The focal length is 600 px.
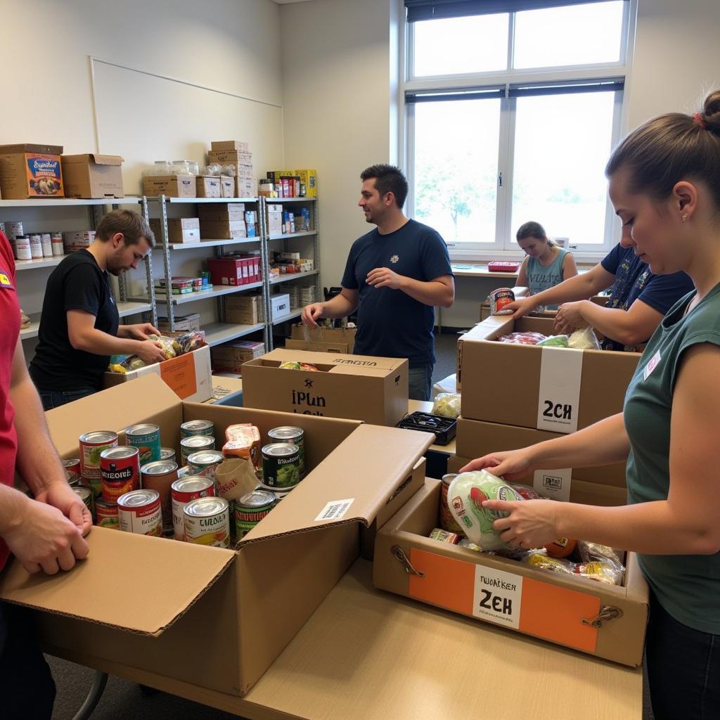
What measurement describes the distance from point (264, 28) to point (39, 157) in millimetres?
3705

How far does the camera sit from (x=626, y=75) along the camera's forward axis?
569 centimetres

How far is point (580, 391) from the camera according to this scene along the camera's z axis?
1.50 m

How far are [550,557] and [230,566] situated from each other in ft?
2.13

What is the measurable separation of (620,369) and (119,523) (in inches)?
45.6

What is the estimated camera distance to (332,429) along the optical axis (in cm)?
139

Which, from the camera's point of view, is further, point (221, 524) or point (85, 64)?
point (85, 64)

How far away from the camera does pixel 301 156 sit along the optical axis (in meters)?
6.50

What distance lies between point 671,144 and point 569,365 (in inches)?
27.4

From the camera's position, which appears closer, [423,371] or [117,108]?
[423,371]

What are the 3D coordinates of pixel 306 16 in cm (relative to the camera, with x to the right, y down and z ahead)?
(-56, -354, 616)

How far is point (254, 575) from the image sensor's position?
90 centimetres

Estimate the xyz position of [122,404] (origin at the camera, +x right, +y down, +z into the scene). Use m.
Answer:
(-0.59, 0.11, 1.49)

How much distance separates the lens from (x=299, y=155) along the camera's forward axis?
650 cm

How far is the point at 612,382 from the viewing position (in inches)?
57.6

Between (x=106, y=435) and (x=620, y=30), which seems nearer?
(x=106, y=435)

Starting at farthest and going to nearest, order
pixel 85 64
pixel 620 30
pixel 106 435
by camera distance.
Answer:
pixel 620 30 > pixel 85 64 > pixel 106 435

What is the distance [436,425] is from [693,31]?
521 cm

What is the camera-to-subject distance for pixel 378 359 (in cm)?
191

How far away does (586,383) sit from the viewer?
1492 millimetres

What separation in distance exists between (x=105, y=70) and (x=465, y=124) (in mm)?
3781

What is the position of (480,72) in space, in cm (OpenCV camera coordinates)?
(125, -298, 620)

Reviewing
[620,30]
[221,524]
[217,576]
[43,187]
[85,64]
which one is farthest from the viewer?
[620,30]
